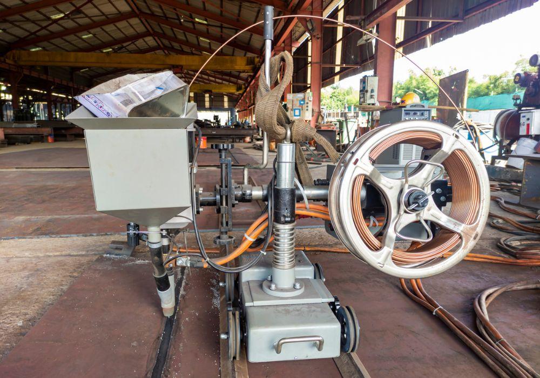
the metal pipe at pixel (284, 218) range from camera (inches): 44.1
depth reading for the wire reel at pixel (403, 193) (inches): 41.8
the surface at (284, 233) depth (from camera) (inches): 44.3
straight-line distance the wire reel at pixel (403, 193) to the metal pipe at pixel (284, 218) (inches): 12.1
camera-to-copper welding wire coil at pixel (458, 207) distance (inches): 45.6
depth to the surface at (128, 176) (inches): 39.4
